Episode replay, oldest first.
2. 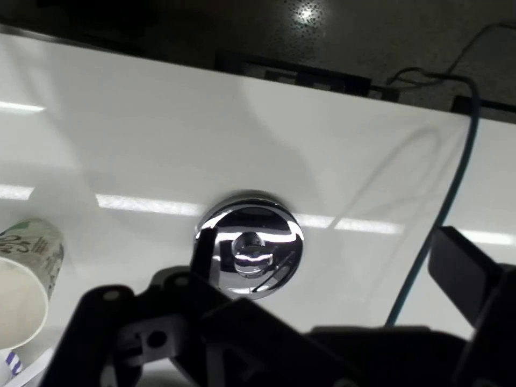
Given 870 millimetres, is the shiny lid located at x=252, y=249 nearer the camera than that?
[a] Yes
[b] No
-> [a]
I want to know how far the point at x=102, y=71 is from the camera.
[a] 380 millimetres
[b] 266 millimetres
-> [a]
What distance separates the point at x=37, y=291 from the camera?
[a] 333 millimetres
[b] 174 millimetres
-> [a]
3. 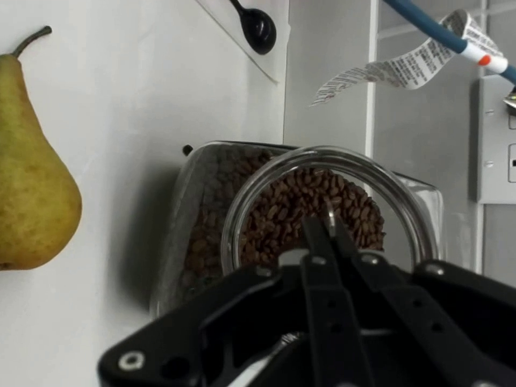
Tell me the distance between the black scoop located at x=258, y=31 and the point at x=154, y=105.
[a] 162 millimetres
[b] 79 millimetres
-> [a]
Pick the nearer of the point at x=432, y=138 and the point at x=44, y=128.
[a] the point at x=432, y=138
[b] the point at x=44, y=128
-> [b]
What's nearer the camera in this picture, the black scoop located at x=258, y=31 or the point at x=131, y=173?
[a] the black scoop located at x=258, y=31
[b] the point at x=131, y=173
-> [b]
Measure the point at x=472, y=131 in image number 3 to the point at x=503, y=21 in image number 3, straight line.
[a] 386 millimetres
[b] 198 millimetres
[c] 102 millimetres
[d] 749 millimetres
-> [c]
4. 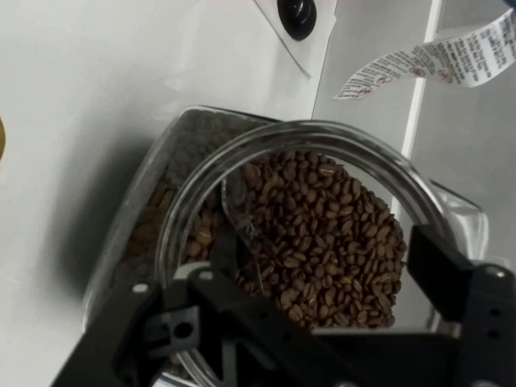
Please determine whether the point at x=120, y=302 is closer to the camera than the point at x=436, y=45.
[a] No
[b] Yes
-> [b]
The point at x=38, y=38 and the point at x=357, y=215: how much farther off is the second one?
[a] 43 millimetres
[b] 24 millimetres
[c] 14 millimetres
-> [a]
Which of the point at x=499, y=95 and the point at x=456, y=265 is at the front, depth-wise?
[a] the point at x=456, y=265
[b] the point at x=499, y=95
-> [a]
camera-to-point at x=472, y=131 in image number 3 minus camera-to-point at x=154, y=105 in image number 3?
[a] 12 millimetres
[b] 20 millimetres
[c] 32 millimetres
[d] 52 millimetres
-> [d]
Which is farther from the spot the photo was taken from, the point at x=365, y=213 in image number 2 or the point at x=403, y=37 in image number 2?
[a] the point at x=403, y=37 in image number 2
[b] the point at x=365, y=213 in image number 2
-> [a]
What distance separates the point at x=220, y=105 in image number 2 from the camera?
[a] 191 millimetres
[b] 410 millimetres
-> [b]
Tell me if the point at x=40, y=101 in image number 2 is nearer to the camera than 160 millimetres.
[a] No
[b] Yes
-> [a]
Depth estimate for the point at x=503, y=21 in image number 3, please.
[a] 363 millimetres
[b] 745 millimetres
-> [a]
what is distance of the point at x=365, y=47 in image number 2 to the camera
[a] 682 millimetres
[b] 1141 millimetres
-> [b]
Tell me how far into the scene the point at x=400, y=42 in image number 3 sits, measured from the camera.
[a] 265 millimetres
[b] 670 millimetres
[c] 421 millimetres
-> [c]
